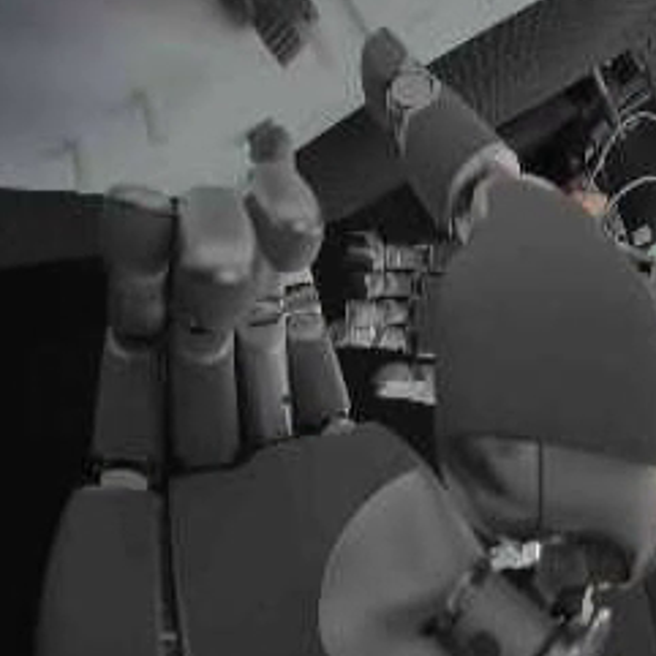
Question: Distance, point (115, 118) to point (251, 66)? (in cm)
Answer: Approx. 6.3 centimetres.

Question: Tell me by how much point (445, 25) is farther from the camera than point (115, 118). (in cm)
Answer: Approx. 3.4 centimetres.

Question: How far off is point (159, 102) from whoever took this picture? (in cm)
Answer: Approx. 13.4 centimetres.

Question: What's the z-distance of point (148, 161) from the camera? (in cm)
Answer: Approx. 17.7 centimetres.

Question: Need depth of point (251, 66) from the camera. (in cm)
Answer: Approx. 14.1 centimetres.

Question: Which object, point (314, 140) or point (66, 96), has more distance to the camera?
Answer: Point (314, 140).

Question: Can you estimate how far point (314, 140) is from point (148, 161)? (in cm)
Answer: Approx. 13.6 centimetres.

